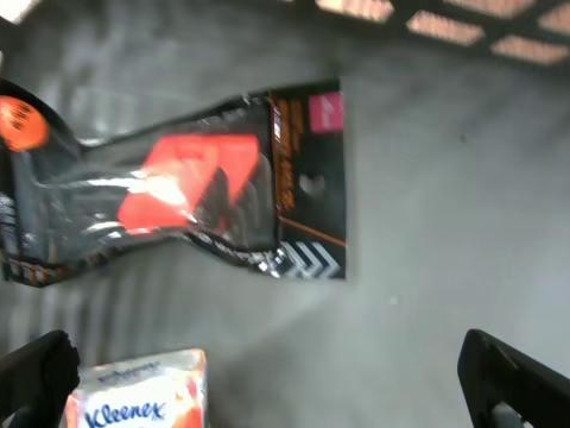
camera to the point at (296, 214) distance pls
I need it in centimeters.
Approx. 16.2 centimeters.
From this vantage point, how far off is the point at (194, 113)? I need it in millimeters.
Approx. 157 millimeters.
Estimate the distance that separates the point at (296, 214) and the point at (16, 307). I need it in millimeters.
Approx. 128 millimeters.
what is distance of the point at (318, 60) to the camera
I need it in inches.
Approx. 6.5 inches.
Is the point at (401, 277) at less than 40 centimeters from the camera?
Yes.
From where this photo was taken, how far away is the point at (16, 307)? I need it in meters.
Approx. 0.161 meters.
